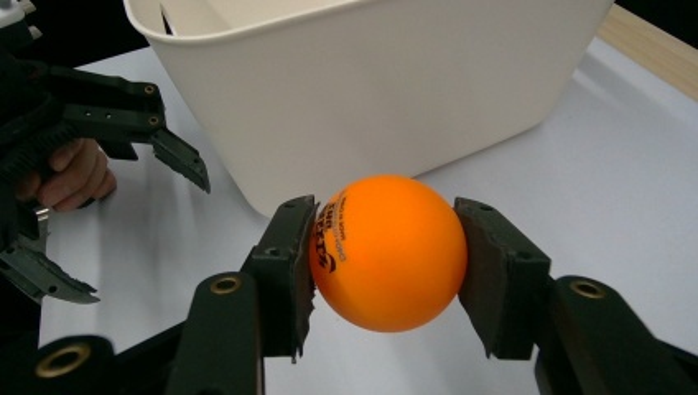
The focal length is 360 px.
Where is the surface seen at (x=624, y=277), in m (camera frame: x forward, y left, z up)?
(0.215, -0.168, -0.049)

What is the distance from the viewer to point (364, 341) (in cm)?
20.7

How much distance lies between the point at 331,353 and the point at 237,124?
0.136m

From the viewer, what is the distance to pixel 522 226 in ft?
0.787

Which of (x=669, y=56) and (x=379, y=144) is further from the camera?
(x=669, y=56)

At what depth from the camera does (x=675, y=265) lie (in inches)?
8.54

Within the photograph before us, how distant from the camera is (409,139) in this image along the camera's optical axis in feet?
0.710

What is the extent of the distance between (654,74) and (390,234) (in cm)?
41.5

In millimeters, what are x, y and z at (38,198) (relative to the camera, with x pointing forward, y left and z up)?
(212, 185, -1)

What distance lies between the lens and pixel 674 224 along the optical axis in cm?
23.2

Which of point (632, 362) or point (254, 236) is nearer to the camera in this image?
point (632, 362)

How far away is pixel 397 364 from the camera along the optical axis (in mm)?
199

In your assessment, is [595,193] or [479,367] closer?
[479,367]

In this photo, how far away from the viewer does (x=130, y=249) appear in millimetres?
254

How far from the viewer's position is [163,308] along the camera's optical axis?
0.228 meters

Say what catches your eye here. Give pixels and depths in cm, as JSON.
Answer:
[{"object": "bin", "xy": [395, 91], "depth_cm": 17.8}, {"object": "orange ball", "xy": [387, 250], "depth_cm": 7.3}]

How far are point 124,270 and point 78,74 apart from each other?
0.419 feet

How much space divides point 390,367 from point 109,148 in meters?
0.219
